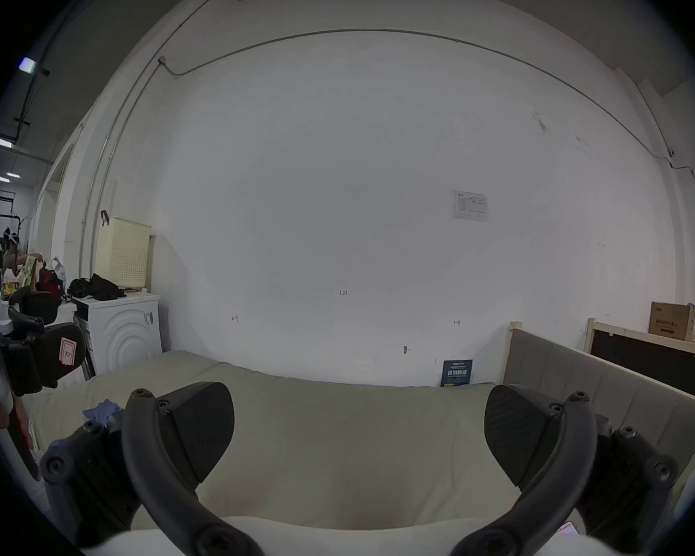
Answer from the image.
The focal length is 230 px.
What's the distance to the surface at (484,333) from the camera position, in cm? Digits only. 105.0
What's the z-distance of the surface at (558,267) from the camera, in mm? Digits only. 978
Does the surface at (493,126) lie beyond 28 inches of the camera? yes
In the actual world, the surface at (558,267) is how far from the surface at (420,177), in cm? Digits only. 103.0
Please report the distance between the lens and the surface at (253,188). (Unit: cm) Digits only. 119.8
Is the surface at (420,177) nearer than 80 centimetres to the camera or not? no
